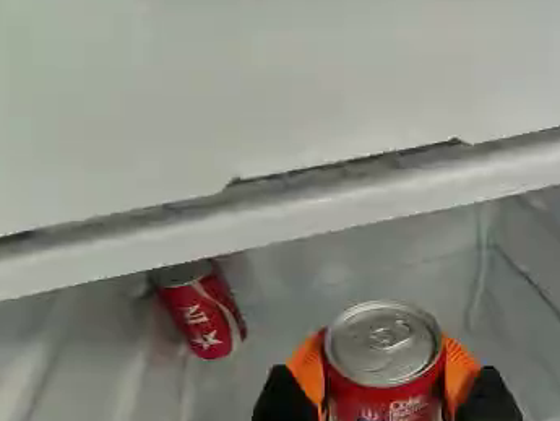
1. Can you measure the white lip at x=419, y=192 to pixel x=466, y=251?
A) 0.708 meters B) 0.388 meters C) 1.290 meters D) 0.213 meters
B
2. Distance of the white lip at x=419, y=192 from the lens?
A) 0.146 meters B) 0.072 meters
A
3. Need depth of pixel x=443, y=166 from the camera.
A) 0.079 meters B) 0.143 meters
B
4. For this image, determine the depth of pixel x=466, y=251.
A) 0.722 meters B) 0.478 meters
B
